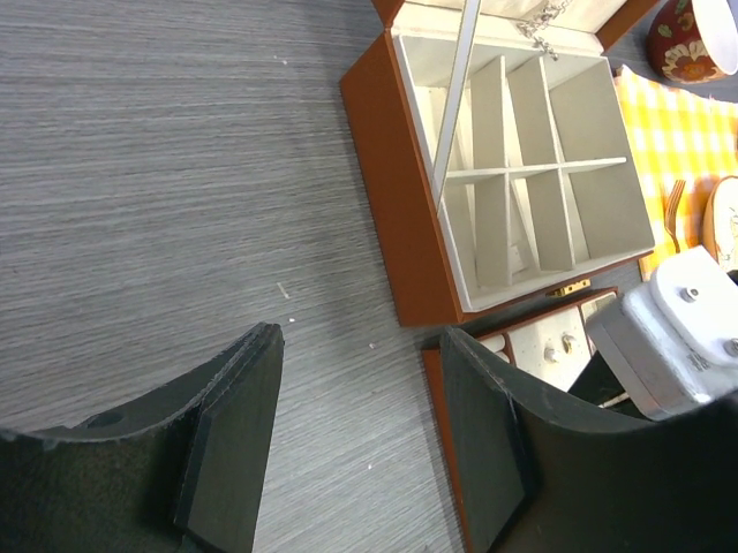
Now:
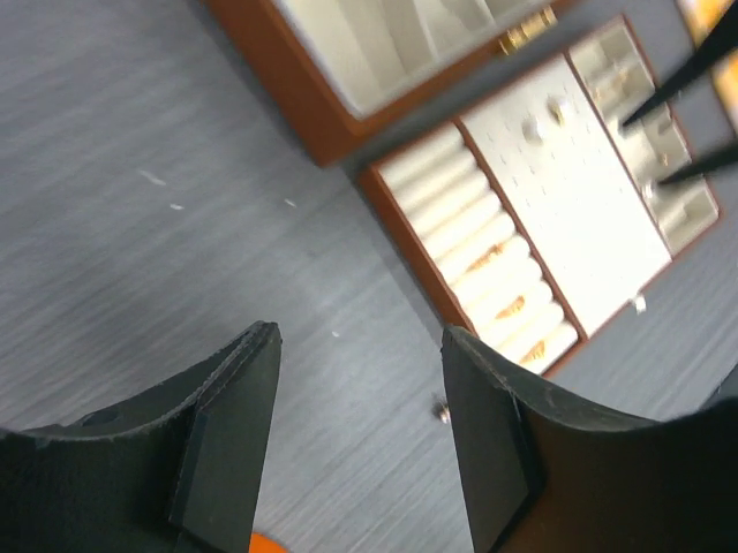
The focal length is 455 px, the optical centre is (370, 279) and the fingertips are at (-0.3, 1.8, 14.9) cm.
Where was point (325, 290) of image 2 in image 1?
[374, 426]
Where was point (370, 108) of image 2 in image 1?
[474, 307]
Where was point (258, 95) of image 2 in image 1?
[375, 255]
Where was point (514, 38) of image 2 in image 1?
[565, 291]
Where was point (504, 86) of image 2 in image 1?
[537, 316]
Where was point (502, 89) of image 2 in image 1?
[536, 317]
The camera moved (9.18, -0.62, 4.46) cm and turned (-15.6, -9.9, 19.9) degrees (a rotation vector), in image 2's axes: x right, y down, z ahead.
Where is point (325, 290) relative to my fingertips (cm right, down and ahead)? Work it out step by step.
In image 1: (374, 426)
Lens distortion: small
Without the rotation = (374, 426) rotated by (15.6, 9.9, -19.9) degrees = (478, 278)
Parallax in x = 478 - 325 = 153 px
Pixels from centre = 478 - 370 = 108 px
Depth = (focal length * move right - pixels from centre * move ahead) / parallax = (455 * 9.18 - 108 * 4.46) / 153 = (4176.9 - 481.68) / 153 = 3695.22 / 153 = 24.2 cm
Right of the camera = (x - centre x) * depth / focal length = (325 - 370) * 24.2 / 455 = -2.4 cm
Down from the camera = (y - centre y) * depth / focal length = (290 - 279) * 24.2 / 455 = 0.6 cm
From the fingertips = (right, down, depth) - fingertips = (-2.4, 0.6, 24.2) - (-0.3, 1.8, 14.9) = (-2.1, -1.2, 9.3) cm
Between the fingers? no
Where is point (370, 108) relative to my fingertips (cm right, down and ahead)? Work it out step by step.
In image 1: (474, 307)
Lens distortion: small
Without the rotation = (474, 307) rotated by (15.6, 9.9, -19.9) degrees = (546, 126)
Parallax in x = 546 - 370 = 176 px
Pixels from centre = 546 - 370 = 176 px
Depth = (focal length * move right - pixels from centre * move ahead) / parallax = (455 * 9.18 - 176 * 4.46) / 176 = (4176.9 - 784.96) / 176 = 3391.94 / 176 = 19.3 cm
Right of the camera = (x - centre x) * depth / focal length = (370 - 370) * 19.3 / 455 = 0.0 cm
Down from the camera = (y - centre y) * depth / focal length = (108 - 279) * 19.3 / 455 = -7.3 cm
From the fingertips = (right, down, depth) - fingertips = (0.0, -7.3, 19.3) - (-0.3, 1.8, 14.9) = (0.3, -9.1, 4.4) cm
Between the fingers? no
